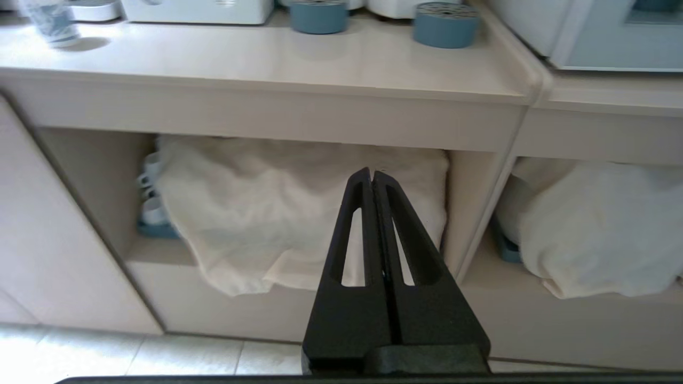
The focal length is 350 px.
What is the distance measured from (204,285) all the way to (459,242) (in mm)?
642

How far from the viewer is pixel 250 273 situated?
0.843 metres

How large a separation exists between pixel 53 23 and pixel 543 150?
2.694 feet

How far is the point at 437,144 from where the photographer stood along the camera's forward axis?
566 millimetres

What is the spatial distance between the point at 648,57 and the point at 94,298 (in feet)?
4.385

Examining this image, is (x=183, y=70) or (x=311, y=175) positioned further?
(x=311, y=175)

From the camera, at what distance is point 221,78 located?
0.512 meters

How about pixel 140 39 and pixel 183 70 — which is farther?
pixel 140 39

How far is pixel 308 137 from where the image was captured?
0.573m

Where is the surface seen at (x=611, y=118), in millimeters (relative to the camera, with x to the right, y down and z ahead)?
(395, -114, 509)

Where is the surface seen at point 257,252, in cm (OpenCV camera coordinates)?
(-21.2, 13.9, 86.5)

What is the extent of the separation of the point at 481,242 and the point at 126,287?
3.091 feet

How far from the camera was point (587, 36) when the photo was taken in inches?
20.06

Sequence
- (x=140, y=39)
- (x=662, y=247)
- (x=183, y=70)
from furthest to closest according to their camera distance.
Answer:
(x=662, y=247), (x=140, y=39), (x=183, y=70)

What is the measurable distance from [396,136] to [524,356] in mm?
892

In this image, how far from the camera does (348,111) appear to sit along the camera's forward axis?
0.533 metres

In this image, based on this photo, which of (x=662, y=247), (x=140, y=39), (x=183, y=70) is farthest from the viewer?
(x=662, y=247)

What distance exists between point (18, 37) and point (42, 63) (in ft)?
0.497

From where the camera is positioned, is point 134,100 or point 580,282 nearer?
point 134,100

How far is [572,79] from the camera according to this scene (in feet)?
1.798

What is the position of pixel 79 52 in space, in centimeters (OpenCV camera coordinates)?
(-43.9, -24.1, 57.4)

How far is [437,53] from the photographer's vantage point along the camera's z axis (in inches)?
24.08

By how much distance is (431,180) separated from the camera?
819mm
